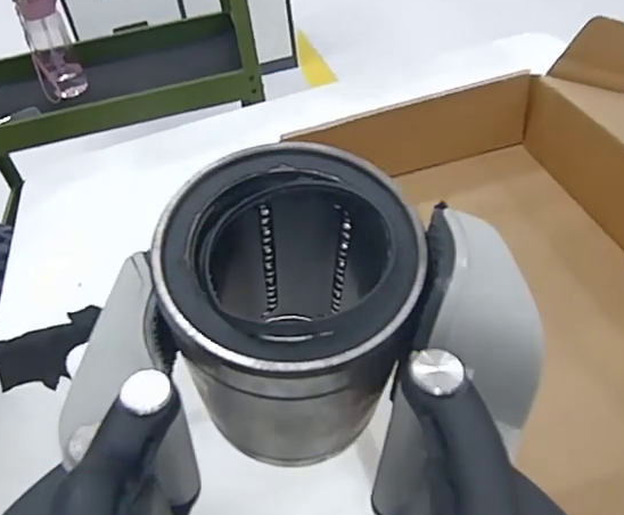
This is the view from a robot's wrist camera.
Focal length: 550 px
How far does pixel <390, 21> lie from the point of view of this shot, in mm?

2177

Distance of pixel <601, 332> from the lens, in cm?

32.7

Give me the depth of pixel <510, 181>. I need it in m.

0.434

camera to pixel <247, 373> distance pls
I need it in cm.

9.5

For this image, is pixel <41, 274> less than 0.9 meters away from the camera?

yes

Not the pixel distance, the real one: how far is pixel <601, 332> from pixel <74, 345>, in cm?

30.1

